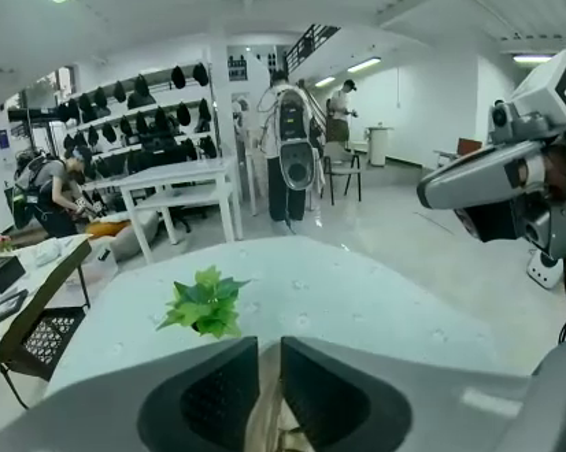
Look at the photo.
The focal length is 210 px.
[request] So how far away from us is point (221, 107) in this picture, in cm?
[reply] 250.2cm from the camera.
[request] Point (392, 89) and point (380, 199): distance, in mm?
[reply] I get 2724mm.
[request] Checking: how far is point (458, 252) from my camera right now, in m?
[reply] I'd estimate 1.595m.
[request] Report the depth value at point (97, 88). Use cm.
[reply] That's 157.3cm.
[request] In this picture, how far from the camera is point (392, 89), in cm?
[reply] Approximately 361.5cm.
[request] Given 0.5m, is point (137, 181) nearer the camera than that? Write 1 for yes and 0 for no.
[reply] 0
